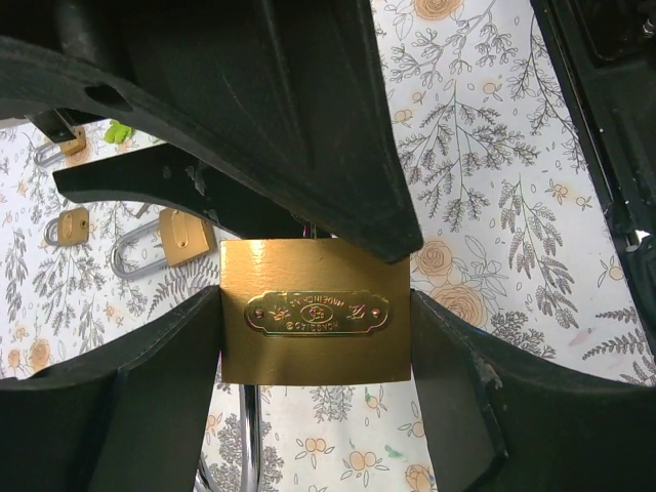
Input: Now determine: pixel (x=365, y=224) or the rectangular brass padlock near (x=316, y=313), which is farther from the camera? Answer in a sentence.
Output: The rectangular brass padlock near (x=316, y=313) is the more distant one.
Input: Pick the nearer of pixel (x=238, y=67) and pixel (x=216, y=355). Answer in a sentence.
Output: That would be pixel (x=238, y=67).
Input: Pixel (x=85, y=73) or pixel (x=653, y=353): which one is farther away from the camera? Answer in a sentence.
Output: I think pixel (x=653, y=353).
